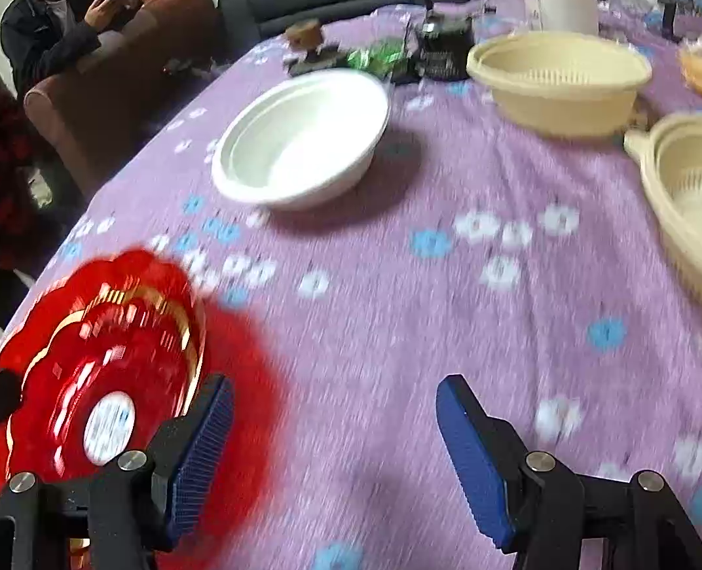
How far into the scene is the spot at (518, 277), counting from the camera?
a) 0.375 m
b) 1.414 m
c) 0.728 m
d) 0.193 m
d
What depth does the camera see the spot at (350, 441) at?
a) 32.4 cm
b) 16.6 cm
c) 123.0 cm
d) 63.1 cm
b
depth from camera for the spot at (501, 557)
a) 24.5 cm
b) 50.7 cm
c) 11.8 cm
c
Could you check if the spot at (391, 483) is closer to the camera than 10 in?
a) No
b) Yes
b
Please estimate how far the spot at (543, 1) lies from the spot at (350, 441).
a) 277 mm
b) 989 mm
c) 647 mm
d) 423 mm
d
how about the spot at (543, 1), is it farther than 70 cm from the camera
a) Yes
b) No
b
